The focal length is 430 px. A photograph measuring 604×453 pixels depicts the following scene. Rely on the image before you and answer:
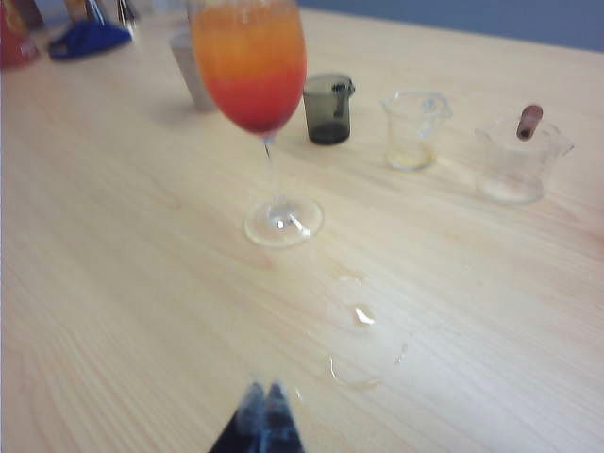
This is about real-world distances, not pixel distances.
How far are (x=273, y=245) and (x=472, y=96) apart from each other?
34.5 cm

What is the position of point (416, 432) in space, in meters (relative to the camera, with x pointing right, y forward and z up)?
(0.062, 0.245, -0.118)

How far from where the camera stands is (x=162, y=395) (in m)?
0.281

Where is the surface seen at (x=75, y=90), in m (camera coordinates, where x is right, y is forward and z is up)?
(-0.390, 0.724, 0.226)

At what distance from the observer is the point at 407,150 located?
1.512 ft

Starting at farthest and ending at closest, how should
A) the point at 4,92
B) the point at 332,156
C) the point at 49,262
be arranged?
the point at 4,92 > the point at 332,156 > the point at 49,262

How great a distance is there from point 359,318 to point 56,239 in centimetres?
30.9

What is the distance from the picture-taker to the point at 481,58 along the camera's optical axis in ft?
2.095

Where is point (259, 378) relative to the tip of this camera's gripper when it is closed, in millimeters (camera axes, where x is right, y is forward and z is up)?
(-23, 186, -64)

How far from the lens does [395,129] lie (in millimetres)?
458

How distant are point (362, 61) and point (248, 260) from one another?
44.4cm

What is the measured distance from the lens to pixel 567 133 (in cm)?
46.1

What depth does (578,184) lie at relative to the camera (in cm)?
39.4

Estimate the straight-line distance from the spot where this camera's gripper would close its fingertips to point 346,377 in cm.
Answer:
19.3

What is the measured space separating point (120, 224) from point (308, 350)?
0.245 metres

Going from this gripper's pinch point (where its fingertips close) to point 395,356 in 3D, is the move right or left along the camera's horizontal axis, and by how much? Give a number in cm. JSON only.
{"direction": "right", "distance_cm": 6.7}

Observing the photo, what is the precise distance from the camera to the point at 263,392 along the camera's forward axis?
27.5 cm

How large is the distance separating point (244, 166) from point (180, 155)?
9.1cm

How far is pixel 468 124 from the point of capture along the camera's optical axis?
49.9cm

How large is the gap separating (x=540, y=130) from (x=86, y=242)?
435mm

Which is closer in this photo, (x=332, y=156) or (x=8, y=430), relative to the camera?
(x=8, y=430)

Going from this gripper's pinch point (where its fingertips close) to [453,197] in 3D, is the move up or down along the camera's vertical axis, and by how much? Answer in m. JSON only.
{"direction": "up", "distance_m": 0.063}

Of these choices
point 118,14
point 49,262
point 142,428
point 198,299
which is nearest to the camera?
point 142,428

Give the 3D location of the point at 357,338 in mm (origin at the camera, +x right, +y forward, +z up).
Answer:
(34, 297, -78)

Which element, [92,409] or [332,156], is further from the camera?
[332,156]

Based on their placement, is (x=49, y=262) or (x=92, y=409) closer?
(x=92, y=409)

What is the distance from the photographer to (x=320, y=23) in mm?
853
